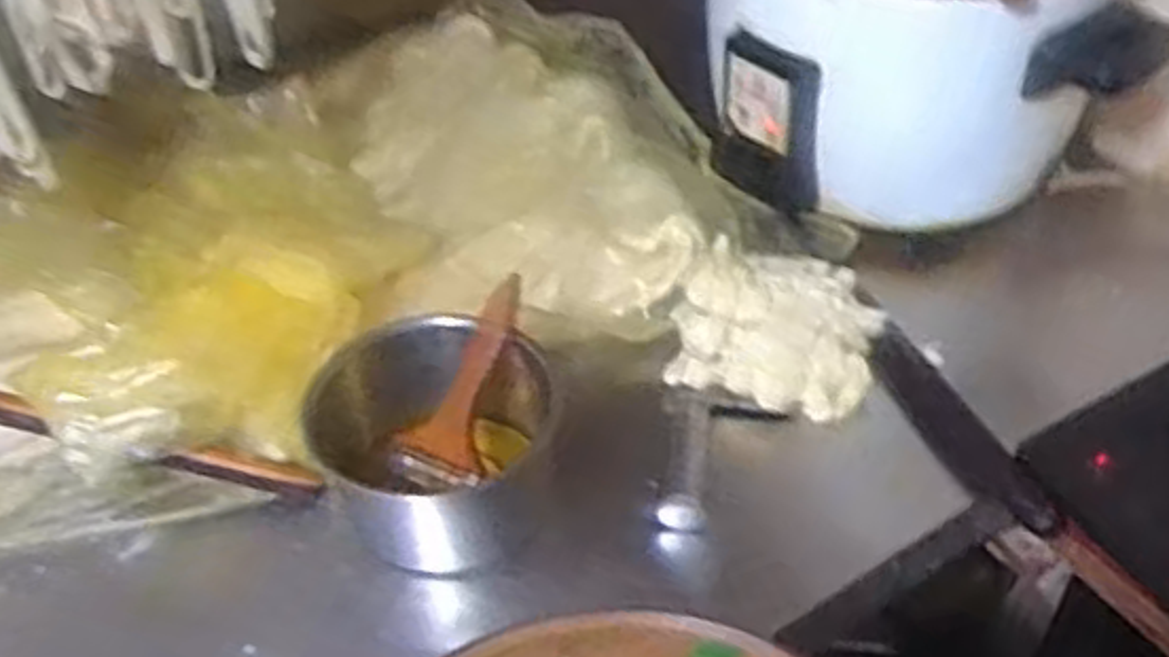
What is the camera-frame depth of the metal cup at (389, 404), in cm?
74.7
